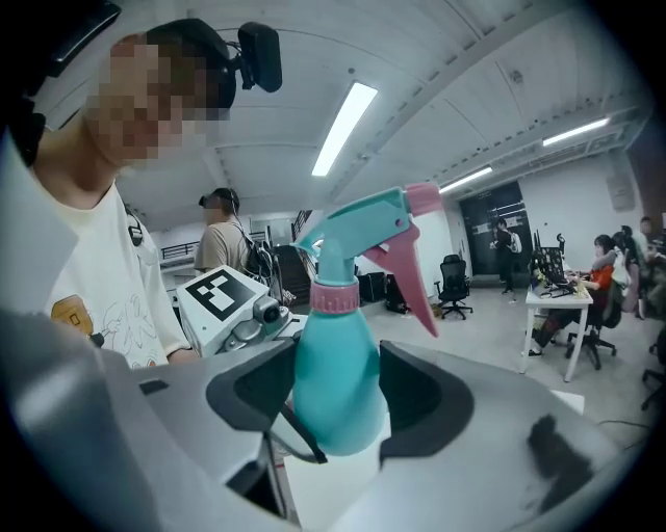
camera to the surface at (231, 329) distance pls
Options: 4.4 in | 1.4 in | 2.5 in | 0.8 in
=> 4.4 in
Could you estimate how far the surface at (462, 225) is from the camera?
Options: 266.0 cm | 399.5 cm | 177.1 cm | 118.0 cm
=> 399.5 cm
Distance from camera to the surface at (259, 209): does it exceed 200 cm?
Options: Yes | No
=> Yes
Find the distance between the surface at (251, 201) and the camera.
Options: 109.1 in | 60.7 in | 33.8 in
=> 109.1 in
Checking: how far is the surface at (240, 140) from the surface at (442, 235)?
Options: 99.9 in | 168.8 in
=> 168.8 in
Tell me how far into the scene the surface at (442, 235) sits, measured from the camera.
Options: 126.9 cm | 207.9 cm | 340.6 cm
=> 340.6 cm
